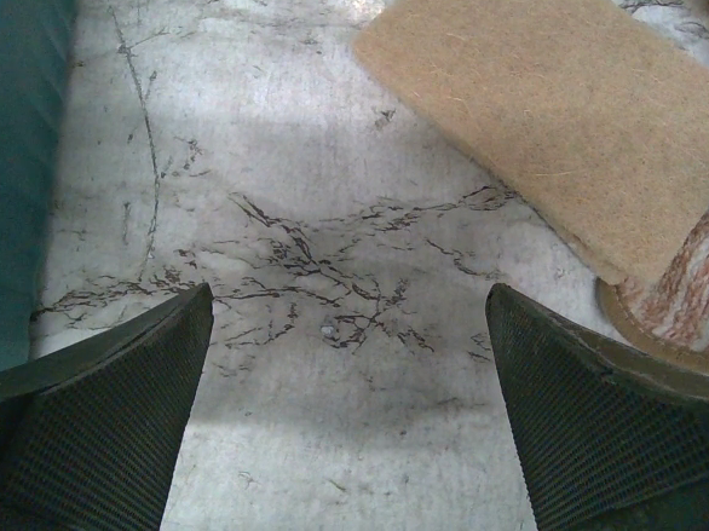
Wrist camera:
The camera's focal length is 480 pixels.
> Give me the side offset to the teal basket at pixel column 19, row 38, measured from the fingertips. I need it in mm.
left: 101
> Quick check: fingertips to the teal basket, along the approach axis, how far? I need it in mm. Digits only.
63
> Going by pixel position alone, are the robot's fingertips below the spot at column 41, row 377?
no
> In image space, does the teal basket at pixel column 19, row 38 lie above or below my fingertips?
above
